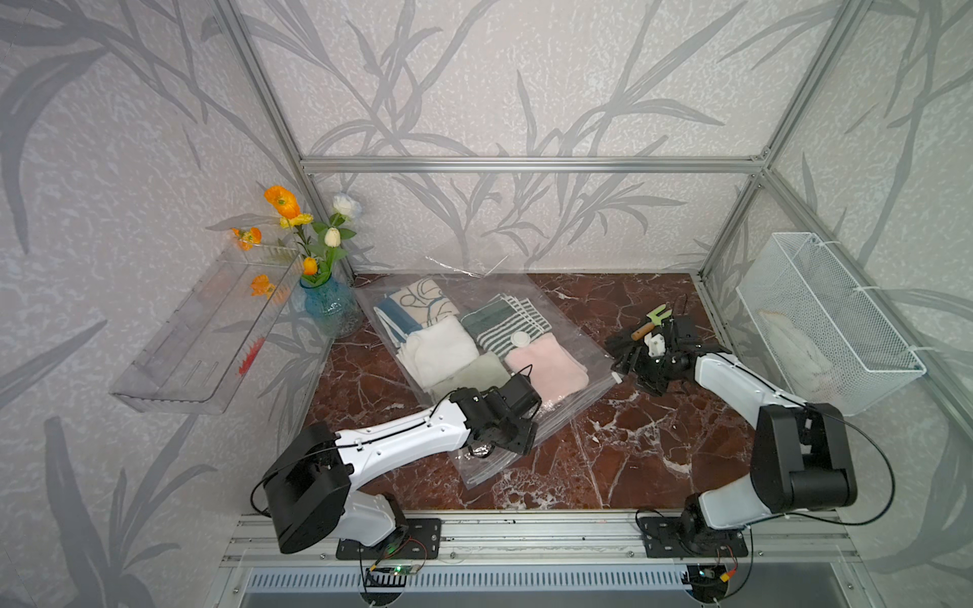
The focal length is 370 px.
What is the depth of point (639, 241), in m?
1.189
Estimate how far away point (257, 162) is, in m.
0.834
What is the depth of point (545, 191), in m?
1.052
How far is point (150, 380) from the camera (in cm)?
58.8
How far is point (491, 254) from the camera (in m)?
1.214
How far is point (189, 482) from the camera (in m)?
0.662
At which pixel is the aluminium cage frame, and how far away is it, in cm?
(756, 162), 95.2 cm
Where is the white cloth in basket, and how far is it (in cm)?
(810, 371), 74.6 cm
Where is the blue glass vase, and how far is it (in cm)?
(332, 309), 99.1 cm
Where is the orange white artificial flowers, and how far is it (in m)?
(328, 237), 0.902 m
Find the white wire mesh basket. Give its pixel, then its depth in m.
(857, 358), 0.596 m
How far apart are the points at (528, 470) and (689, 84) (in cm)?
94.5
